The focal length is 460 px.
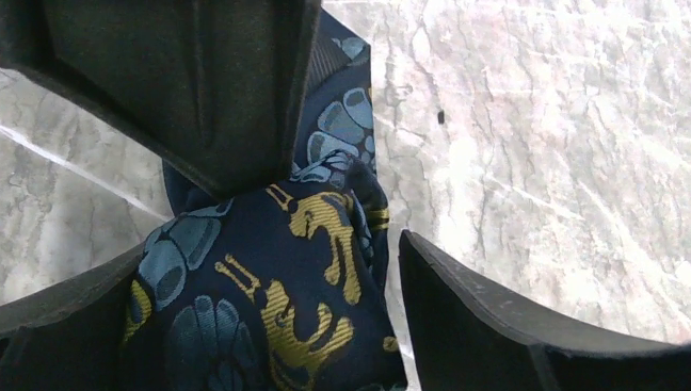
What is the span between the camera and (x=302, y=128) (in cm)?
15.8

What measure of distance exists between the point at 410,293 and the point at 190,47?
0.296 ft

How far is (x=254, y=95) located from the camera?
4.29 inches

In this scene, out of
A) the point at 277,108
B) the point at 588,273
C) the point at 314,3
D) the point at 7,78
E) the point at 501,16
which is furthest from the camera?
the point at 501,16

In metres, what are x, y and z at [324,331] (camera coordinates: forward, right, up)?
(0.097, -0.005, -0.029)

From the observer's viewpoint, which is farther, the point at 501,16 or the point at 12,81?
the point at 501,16

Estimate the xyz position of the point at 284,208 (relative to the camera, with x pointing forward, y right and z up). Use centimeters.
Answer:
(10.7, -1.5, -0.3)

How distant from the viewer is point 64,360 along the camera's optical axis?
7.3 cm

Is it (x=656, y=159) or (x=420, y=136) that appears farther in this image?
(x=656, y=159)

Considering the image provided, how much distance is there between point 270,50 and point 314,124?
5.7 centimetres

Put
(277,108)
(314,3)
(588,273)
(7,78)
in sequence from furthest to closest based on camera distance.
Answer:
(588,273), (7,78), (277,108), (314,3)

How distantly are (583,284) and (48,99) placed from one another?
209 mm

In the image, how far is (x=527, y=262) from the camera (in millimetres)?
181

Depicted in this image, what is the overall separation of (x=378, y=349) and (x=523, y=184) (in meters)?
0.12

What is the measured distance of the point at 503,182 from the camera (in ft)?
0.61

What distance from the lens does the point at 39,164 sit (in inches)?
5.75

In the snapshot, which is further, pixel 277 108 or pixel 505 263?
pixel 505 263

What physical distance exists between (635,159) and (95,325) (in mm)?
214

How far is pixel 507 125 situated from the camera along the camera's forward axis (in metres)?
0.19

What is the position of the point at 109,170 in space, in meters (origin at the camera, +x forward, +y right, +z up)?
(0.151, -0.081, 0.008)

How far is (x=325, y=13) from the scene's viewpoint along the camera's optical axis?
176 mm

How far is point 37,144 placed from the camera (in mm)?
147
